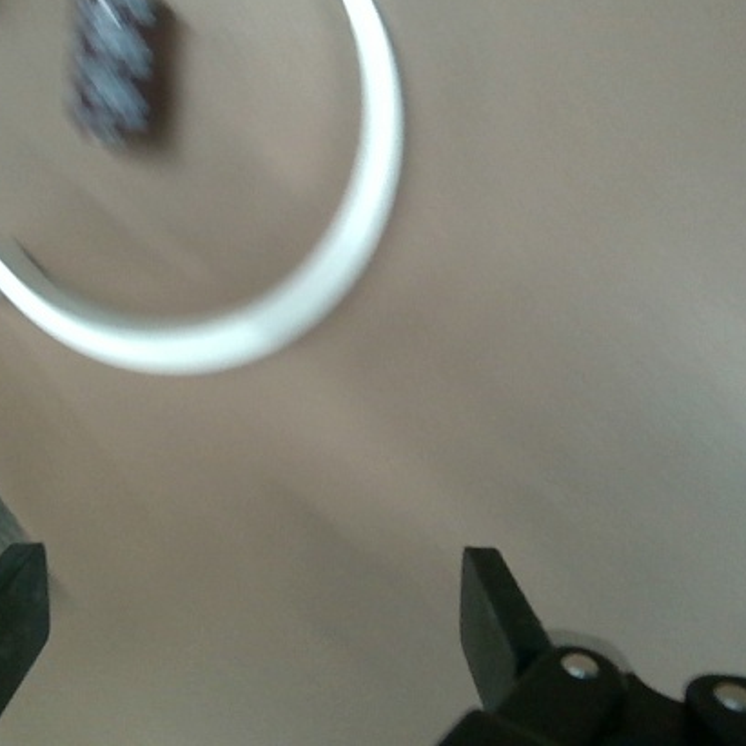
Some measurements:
The sideways correction needed to align the end effector with the dark electrolytic capacitor is 0.045 m left.
The along-axis distance from the fingertips to the dark electrolytic capacitor works out to 0.068 m.
